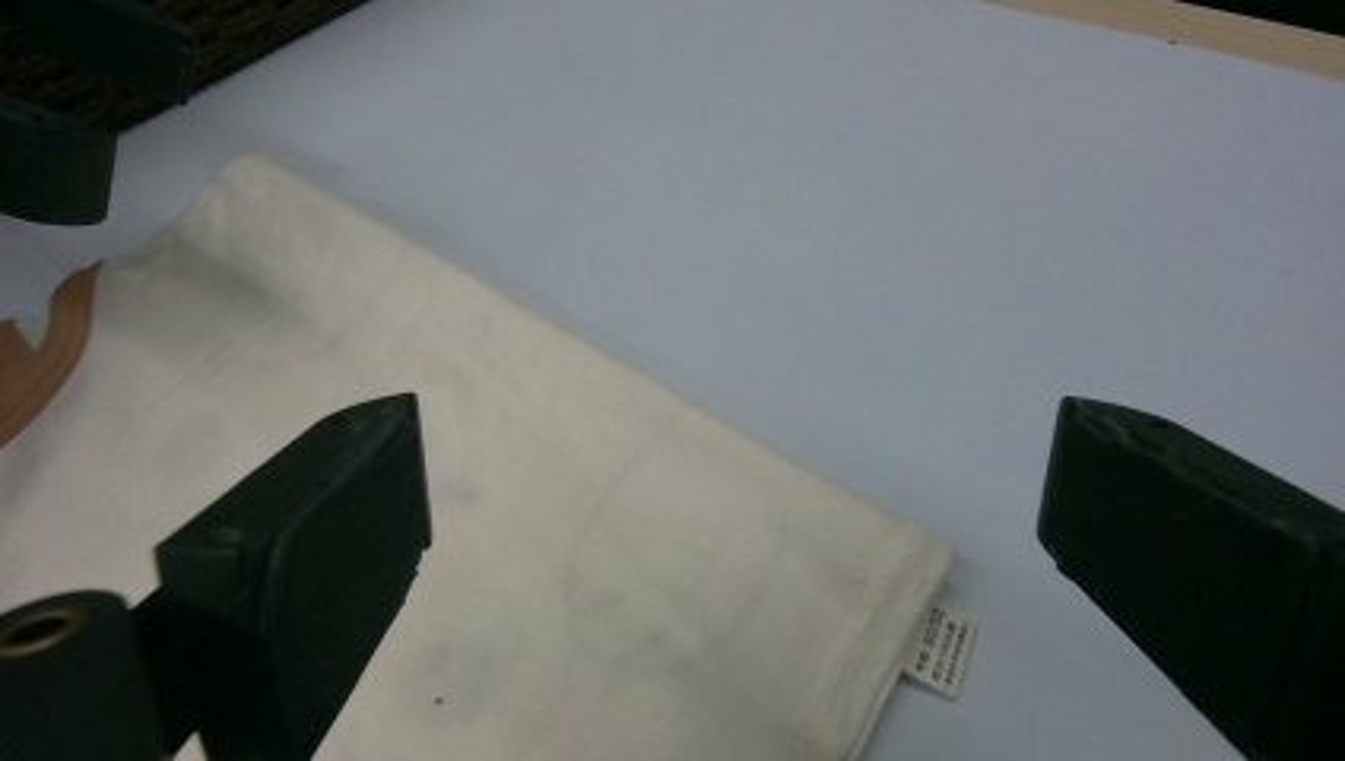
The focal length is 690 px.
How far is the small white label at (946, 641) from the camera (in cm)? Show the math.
Physical size: about 1.9 cm
Opposite edges: (927, 686), (958, 614)
Size in pixels = sqrt((958 - 927)^2 + (686 - 614)^2) = 78 px
Depth = focal length * physical size / size in pixels = 690 * 1.9 / 78 = 16.8 cm
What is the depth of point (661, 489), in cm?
18.9
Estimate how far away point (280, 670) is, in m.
0.059
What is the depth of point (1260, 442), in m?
0.189
